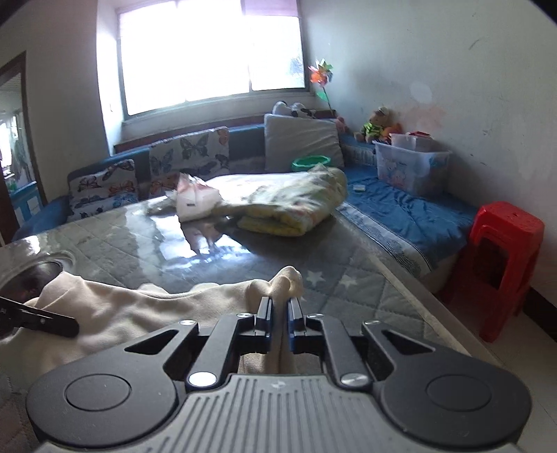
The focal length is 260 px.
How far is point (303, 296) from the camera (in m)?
0.258
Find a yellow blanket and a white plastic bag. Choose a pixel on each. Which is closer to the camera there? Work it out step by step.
Yellow blanket: pixel (285, 203), depth ≈ 38.4 cm
White plastic bag: pixel (196, 199), depth ≈ 43.6 cm
Compare the depths: 38.4 < 43.6
Closer: yellow blanket
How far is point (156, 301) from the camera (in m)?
0.193
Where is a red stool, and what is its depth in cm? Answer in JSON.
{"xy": [494, 224], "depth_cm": 74.6}
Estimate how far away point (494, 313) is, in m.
0.813
